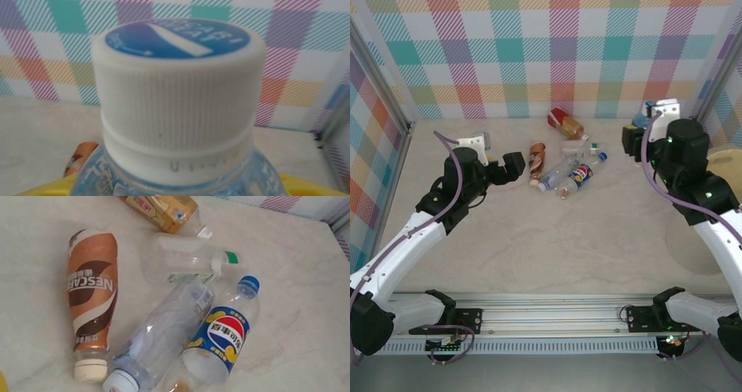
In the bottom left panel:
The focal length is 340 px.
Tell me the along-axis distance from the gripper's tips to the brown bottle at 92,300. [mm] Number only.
231

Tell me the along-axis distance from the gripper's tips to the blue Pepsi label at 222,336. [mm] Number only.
247

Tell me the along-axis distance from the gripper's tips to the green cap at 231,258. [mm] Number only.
385

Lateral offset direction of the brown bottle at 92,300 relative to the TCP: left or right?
left

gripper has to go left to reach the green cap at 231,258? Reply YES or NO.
NO

